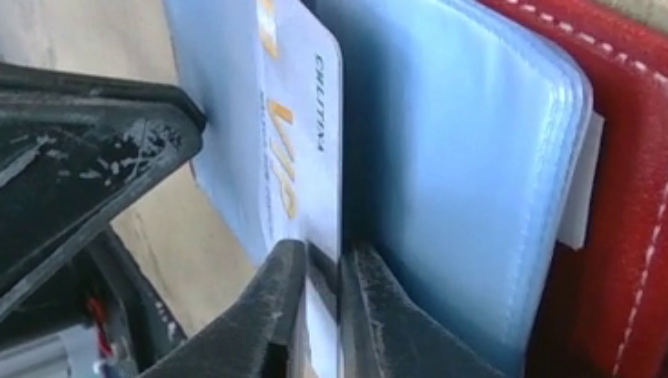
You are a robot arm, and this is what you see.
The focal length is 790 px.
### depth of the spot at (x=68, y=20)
354mm.

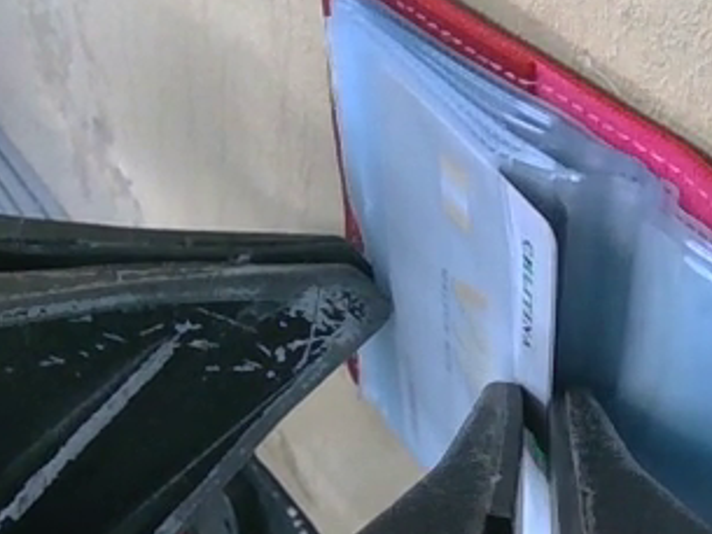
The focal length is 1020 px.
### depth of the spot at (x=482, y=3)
152mm.

